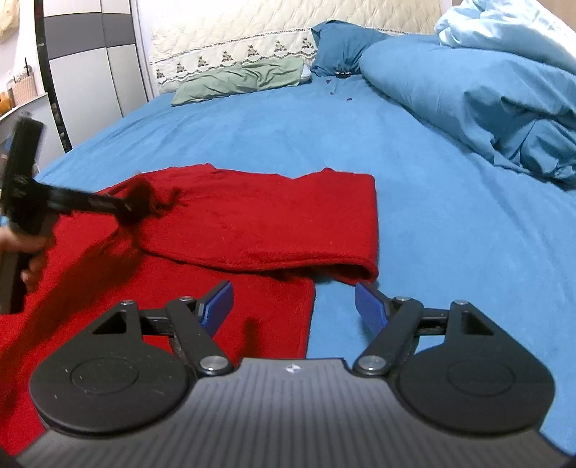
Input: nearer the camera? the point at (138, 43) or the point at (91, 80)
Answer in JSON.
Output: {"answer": "point at (91, 80)"}
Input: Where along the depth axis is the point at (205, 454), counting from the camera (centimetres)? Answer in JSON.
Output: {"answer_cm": 3.3}
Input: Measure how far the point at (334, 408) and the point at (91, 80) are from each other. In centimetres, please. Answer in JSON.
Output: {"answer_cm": 165.3}
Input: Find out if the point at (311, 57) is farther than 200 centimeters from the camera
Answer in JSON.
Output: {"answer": false}
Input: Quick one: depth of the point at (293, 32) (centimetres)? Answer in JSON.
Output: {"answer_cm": 116.6}
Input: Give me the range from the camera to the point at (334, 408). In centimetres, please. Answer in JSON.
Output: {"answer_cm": 4.6}
